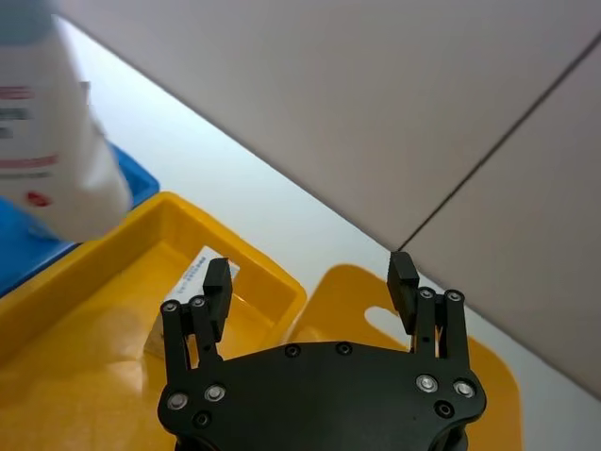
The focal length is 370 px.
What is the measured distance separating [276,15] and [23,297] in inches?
14.50

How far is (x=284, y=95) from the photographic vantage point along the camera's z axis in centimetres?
47.1

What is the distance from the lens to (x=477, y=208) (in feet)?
1.373

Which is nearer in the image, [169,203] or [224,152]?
[169,203]

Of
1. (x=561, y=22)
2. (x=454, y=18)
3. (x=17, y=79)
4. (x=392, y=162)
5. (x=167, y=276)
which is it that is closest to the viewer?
(x=17, y=79)

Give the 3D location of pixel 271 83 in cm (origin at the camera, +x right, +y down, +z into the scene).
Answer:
(-3.7, -18.1, 47.0)

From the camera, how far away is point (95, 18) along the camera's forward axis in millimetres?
571

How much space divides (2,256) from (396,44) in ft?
1.386

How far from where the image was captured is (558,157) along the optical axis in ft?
1.137

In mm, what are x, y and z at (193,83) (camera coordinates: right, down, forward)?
(-157, -209, 542)

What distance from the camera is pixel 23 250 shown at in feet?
1.122

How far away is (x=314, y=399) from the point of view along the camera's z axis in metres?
0.103

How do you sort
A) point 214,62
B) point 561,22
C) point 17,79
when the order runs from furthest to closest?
point 214,62
point 561,22
point 17,79

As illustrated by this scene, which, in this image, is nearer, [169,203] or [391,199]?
[169,203]

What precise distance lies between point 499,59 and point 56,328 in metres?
0.453

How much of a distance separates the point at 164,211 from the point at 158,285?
0.073 m

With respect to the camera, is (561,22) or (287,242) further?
(287,242)

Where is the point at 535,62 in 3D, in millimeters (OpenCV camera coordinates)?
(203, -141, 316)

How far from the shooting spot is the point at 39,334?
301 millimetres

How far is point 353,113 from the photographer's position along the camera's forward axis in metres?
0.434

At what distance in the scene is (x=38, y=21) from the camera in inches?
4.68

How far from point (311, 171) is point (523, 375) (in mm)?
374

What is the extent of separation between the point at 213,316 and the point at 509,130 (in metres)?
0.341
